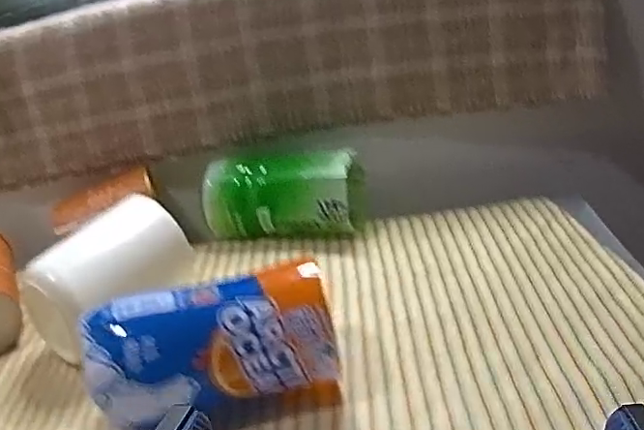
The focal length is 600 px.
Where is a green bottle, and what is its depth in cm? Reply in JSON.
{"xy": [255, 196], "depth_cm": 41.1}
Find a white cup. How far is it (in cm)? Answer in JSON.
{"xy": [131, 248], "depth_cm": 31.7}
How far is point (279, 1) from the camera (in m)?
0.400
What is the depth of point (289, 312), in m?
0.259
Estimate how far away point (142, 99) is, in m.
0.412
